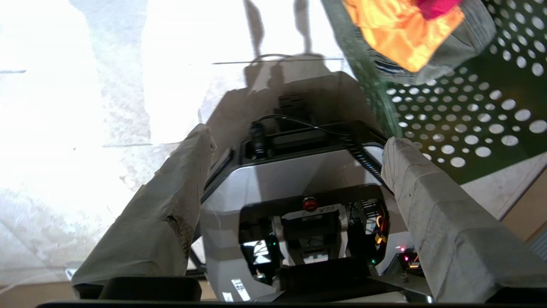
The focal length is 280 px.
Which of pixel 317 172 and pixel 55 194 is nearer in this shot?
pixel 317 172

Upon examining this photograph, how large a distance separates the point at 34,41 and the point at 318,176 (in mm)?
624

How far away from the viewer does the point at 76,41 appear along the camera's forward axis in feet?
1.830

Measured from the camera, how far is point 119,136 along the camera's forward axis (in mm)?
694

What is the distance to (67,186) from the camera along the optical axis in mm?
755

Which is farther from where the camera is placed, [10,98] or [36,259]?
[36,259]

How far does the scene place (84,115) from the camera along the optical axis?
651 mm

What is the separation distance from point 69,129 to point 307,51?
0.604 m

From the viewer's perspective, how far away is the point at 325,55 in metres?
0.632

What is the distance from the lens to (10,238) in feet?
2.707

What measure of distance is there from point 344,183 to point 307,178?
0.066m

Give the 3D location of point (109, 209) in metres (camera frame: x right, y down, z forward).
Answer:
(-0.491, 0.151, 0.816)

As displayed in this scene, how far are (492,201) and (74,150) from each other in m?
1.275

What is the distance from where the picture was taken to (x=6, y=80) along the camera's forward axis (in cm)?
58.3

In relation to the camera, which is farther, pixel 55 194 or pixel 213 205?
pixel 55 194

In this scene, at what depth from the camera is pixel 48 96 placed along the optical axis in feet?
2.009

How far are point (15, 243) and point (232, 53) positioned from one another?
889mm

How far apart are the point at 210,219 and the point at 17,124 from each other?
534mm

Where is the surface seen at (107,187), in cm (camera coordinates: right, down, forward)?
(-47.2, 8.2, 77.5)

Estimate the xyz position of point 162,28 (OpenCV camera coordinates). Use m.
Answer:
(-0.231, -0.270, 0.568)

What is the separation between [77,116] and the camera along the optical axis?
0.650m
